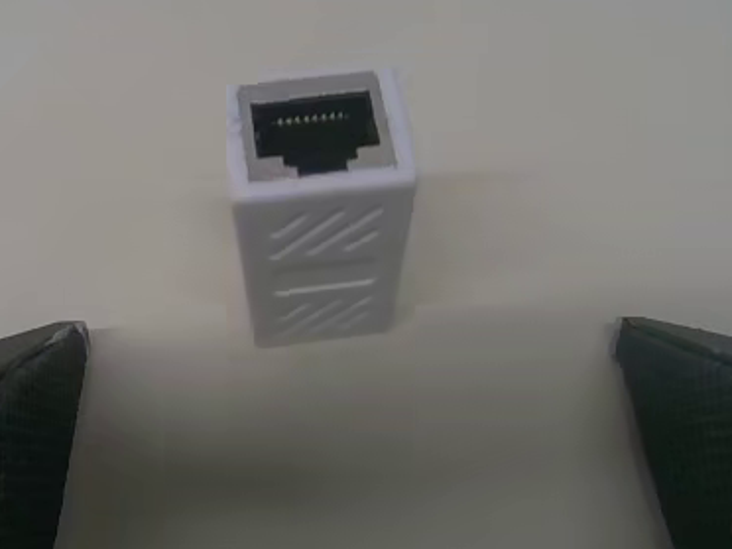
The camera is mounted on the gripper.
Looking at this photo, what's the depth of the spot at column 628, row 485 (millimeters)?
Maybe 104 millimeters.
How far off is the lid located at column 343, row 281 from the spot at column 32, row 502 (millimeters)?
I don't see the lid anywhere in the frame.
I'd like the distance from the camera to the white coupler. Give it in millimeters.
The camera is 86 millimeters from the white coupler.
